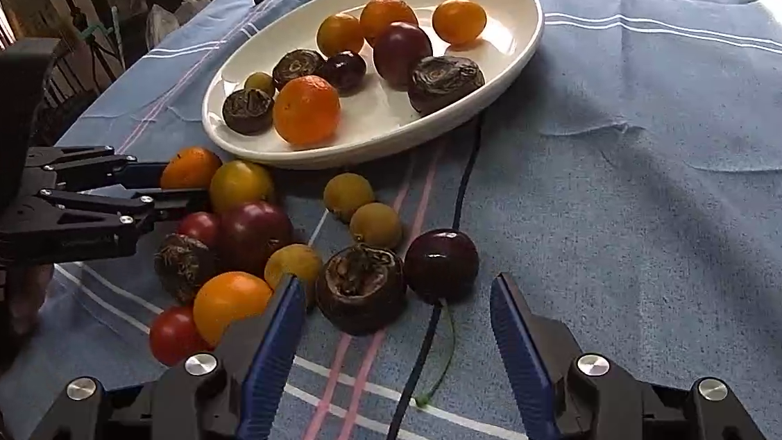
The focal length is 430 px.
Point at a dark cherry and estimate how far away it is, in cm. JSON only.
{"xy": [440, 260], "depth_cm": 16.1}
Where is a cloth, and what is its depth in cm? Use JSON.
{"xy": [710, 175], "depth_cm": 16.6}
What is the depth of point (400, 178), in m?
0.23
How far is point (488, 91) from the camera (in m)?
0.21
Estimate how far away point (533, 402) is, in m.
0.08
